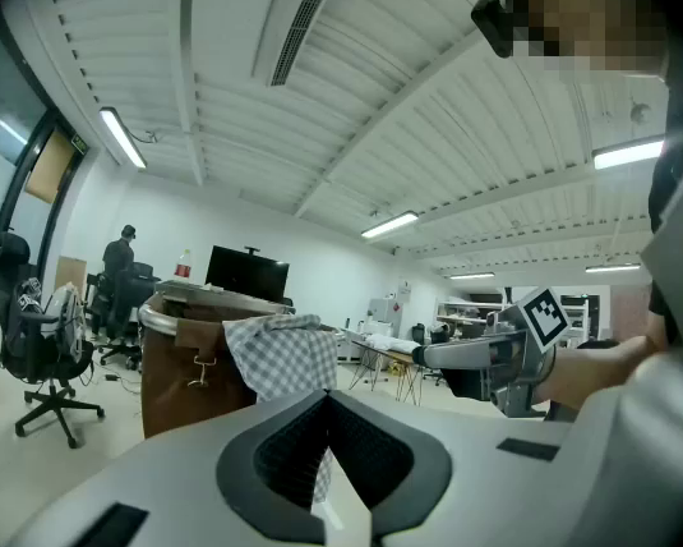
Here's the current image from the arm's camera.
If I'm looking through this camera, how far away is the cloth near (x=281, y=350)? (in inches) 10.9 inches
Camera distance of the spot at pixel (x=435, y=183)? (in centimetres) 244.2 centimetres
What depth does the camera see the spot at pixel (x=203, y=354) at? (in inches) 8.4 inches
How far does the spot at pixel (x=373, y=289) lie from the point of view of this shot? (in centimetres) 443.2 centimetres
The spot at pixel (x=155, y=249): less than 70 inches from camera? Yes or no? no
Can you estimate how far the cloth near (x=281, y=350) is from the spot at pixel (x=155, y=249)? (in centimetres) 360.7 centimetres
